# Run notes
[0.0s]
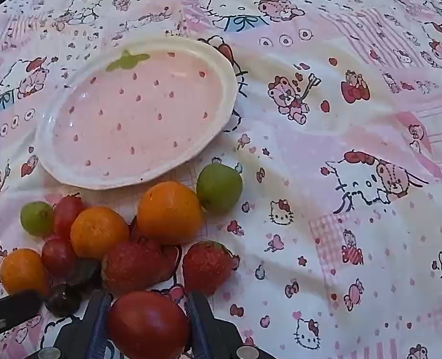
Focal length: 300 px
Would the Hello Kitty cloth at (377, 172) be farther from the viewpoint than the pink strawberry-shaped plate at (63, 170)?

no

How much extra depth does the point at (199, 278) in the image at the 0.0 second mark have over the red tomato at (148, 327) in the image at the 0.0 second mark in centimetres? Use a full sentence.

How much farther the point at (199, 278) in the image at the 0.0 second mark is than the red tomato at (148, 327) in the image at the 0.0 second mark from the camera: 7.9 centimetres.

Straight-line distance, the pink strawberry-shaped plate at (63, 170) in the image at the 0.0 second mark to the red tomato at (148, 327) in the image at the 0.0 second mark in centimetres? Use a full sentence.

distance from the pink strawberry-shaped plate at (63, 170) in the image at the 0.0 second mark to the red tomato at (148, 327) in the image at the 0.0 second mark is roughly 19.0 centimetres

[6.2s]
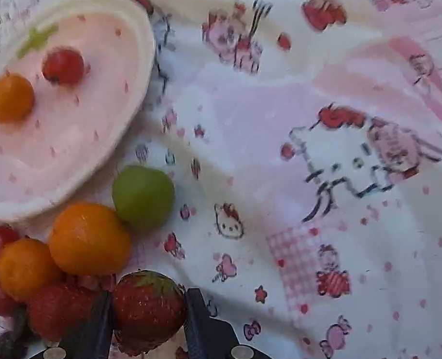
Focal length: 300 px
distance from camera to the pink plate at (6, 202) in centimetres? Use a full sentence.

Measured from the camera, the pink plate at (6, 202) is 16.9 centimetres away.

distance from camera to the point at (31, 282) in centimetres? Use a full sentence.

Along the camera's viewing axis, the point at (31, 282) is 13.6 centimetres out.

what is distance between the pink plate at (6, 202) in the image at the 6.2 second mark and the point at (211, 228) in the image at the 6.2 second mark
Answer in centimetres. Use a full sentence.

A string stretched from the pink plate at (6, 202) in the image at the 6.2 second mark to the point at (211, 228) in the image at the 6.2 second mark would measure 14.7 centimetres.

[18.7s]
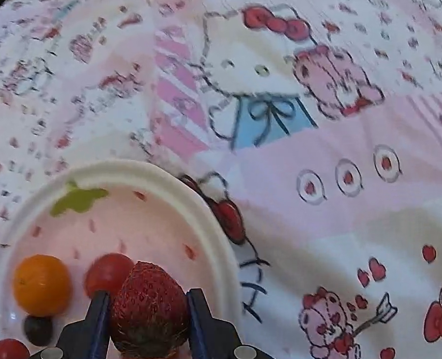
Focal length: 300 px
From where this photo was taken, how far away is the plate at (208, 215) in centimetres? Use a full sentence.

From where the picture was taken, the plate at (208, 215) is about 14.9 centimetres away.

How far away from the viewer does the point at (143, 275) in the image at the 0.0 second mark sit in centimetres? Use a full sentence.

From the look of it, the point at (143, 275) in the image at the 0.0 second mark is 17.1 centimetres from the camera.

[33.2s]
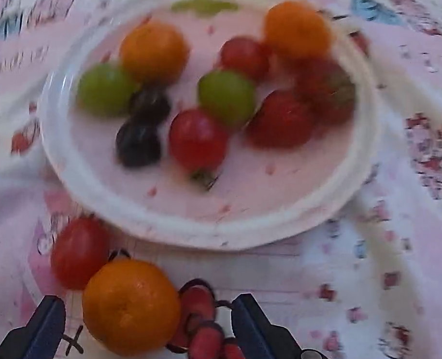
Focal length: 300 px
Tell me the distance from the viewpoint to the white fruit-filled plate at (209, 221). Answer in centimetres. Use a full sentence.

The depth at the white fruit-filled plate at (209, 221) is 13.3 centimetres.

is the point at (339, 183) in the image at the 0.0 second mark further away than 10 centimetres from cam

yes

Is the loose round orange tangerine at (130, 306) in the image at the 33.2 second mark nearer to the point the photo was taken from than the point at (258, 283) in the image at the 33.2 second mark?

yes

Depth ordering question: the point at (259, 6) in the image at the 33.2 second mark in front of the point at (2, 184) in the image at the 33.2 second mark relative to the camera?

no

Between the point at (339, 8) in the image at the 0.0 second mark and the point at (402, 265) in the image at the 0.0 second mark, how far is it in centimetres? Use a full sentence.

The vector from the point at (402, 265) in the image at the 0.0 second mark to the point at (339, 8) in the image at the 0.0 second mark has a length of 29.4 centimetres.

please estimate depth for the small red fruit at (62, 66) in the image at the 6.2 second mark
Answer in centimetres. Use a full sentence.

The distance from the camera to the small red fruit at (62, 66) in the image at the 6.2 second mark comes out to 18.6 centimetres.

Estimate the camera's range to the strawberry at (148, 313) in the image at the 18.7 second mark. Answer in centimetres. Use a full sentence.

The z-distance from the camera to the strawberry at (148, 313) in the image at the 18.7 second mark is 9.3 centimetres.

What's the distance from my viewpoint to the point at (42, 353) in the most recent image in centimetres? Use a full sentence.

The point at (42, 353) in the most recent image is at a depth of 6.9 centimetres.

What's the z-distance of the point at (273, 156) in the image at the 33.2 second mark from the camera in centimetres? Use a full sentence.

The distance from the camera to the point at (273, 156) in the image at the 33.2 second mark comes out to 16.2 centimetres.

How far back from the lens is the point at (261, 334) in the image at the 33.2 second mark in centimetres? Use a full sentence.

The point at (261, 334) in the image at the 33.2 second mark has a depth from the camera of 8.5 centimetres.

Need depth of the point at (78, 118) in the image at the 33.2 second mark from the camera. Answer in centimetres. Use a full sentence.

Measured from the camera, the point at (78, 118) in the image at the 33.2 second mark is 16.0 centimetres away.

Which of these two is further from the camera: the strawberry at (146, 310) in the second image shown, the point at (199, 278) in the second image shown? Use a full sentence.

Of the pair the strawberry at (146, 310) in the second image shown and the point at (199, 278) in the second image shown, the one farther out is the point at (199, 278) in the second image shown.

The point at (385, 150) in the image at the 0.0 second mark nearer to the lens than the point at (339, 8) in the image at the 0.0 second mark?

yes

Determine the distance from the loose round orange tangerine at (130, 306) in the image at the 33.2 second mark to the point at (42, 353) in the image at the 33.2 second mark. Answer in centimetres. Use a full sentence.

The point at (42, 353) in the image at the 33.2 second mark lies at a distance from the loose round orange tangerine at (130, 306) in the image at the 33.2 second mark of about 4.0 centimetres.

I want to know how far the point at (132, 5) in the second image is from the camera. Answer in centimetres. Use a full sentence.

The distance from the camera to the point at (132, 5) in the second image is 18.2 centimetres.

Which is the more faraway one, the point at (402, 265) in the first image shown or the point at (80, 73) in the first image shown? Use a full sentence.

Between the point at (402, 265) in the first image shown and the point at (80, 73) in the first image shown, the object deeper in the scene is the point at (80, 73) in the first image shown.

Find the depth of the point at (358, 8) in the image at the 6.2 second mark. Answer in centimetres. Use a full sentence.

From where the picture was taken, the point at (358, 8) in the image at the 6.2 second mark is about 14.4 centimetres away.

